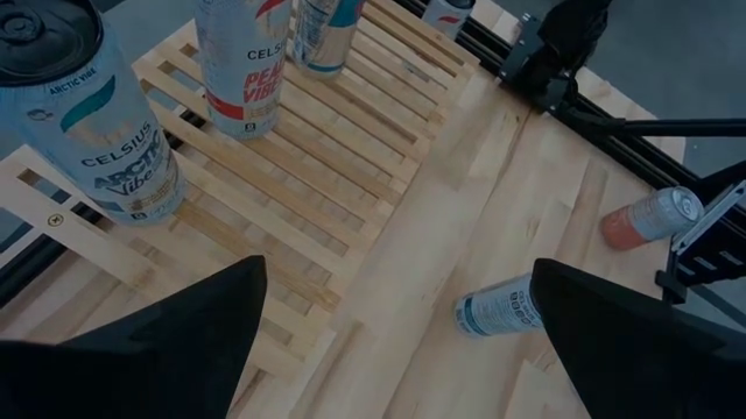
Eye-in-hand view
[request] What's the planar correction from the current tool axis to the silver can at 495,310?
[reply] 11.9 cm right, 18.2 cm down.
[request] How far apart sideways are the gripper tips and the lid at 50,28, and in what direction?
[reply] 13.5 cm left.
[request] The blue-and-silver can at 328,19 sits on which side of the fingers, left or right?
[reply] Left.
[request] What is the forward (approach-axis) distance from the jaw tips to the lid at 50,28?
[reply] 6.2 cm.
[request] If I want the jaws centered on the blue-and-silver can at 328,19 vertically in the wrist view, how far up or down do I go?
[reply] 9.8 cm up.
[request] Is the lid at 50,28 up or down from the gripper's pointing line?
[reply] Up.
